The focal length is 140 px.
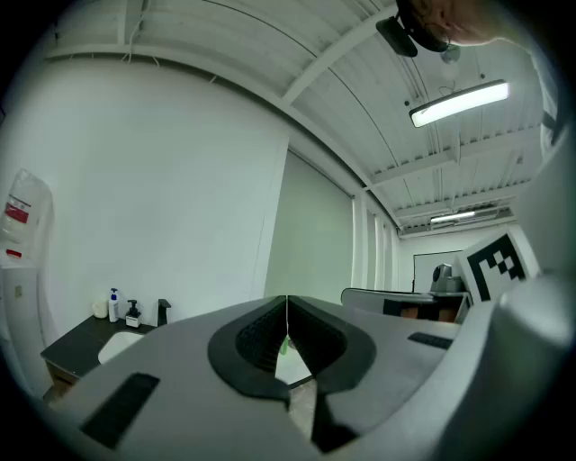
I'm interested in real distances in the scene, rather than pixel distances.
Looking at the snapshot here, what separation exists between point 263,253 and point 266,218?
0.829 ft

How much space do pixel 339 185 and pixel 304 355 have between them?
2.282 metres

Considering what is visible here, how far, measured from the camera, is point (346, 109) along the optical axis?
1201 mm

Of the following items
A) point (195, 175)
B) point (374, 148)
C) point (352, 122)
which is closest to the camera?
point (195, 175)

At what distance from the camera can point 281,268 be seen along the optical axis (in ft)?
3.749

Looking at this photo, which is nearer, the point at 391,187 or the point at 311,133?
the point at 311,133

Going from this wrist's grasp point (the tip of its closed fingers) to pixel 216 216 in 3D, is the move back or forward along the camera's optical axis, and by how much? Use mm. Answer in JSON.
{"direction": "forward", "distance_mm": 645}

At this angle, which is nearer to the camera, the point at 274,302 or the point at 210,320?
the point at 210,320

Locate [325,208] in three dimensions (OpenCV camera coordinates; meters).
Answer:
(0.482, -0.274, 1.691)

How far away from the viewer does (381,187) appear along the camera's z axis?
240.8 cm

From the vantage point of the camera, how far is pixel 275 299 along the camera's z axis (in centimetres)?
10.0

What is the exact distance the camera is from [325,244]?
1573 millimetres

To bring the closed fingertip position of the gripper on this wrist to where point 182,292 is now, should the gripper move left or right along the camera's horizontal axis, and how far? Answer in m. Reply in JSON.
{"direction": "left", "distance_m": 0.566}

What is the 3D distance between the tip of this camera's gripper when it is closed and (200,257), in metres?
0.748

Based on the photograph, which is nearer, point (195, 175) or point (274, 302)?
point (274, 302)

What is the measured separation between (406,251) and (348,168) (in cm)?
375.5

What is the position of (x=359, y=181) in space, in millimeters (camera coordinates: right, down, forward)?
(1266, -854, 2159)

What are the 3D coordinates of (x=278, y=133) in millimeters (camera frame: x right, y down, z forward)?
(-91, -960, 1188)

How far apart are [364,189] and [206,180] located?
8.089 feet

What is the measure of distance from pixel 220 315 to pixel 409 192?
3677 mm

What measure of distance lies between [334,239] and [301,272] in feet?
2.305

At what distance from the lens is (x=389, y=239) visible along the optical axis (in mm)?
3095

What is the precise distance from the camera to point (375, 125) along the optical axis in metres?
1.304

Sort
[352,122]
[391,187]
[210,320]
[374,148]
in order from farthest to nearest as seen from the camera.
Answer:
[391,187] → [374,148] → [352,122] → [210,320]

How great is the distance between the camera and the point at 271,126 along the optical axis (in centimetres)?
114.7

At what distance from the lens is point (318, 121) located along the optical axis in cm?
139.1

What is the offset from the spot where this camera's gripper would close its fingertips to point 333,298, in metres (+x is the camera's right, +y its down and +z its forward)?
(0.560, 0.803, 1.426)
